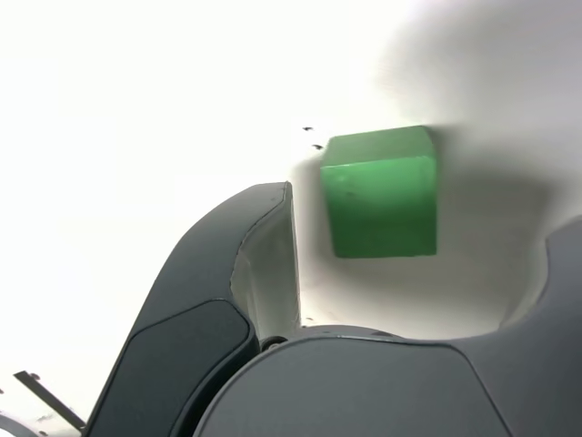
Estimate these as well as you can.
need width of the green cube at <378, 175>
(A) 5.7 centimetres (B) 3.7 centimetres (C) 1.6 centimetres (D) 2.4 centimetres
B
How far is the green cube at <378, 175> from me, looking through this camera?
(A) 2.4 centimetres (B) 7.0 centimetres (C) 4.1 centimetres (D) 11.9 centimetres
D
